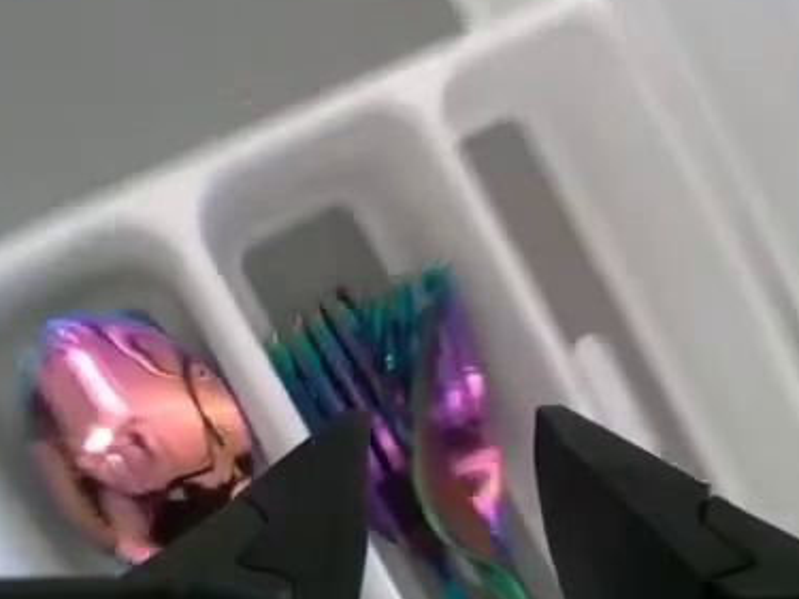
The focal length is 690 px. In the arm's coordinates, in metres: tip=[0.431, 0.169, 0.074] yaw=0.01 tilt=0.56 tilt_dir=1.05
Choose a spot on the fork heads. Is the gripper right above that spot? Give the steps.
Fork heads: pixel (416, 408)
Spot straight below the gripper: (344, 432)
Gap right in the picture ≈ 0.011 m
Gap up in the picture ≈ 0.007 m
Picture right, in the arm's axes = (cos(yaw), sin(yaw)) = (cos(0.01), sin(0.01)) = (1.000, 0.010)
Picture up, in the arm's axes = (-sin(yaw), cos(yaw)) = (-0.010, 1.000)
Move = gap right × picture right + gap up × picture up = 0.011 × (1.000, 0.010) + 0.007 × (-0.010, 1.000) = (0.011, 0.007) m
New position = tip + move = (0.431, 0.169) + (0.011, 0.007) = (0.442, 0.176) m
Distance to move = √(0.011² + 0.007²) = 0.013 m
Lined up (within 0.02 m)? 0.013 < 0.02, so yes
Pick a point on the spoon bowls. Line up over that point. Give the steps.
Spoon bowls: pixel (122, 414)
Spot straight below the gripper: (344, 432)
Gap right in the picture ≈ -0.053 m
Gap up in the picture ≈ 0.005 m
Picture right, in the arm's axes = (cos(yaw), sin(yaw)) = (cos(0.01), sin(0.01)) = (1.000, 0.010)
Picture up, in the arm's axes = (-sin(yaw), cos(yaw)) = (-0.010, 1.000)
Move = gap right × picture right + gap up × picture up = -0.053 × (1.000, 0.010) + 0.005 × (-0.010, 1.000) = (-0.053, 0.004) m
New position = tip + move = (0.431, 0.169) + (-0.053, 0.004) = (0.378, 0.173) m
Distance to move = √((-0.053)² + 0.004²) = 0.053 m
Lined up before the move (within 0.02 m)? 0.053 ≥ 0.02, so no
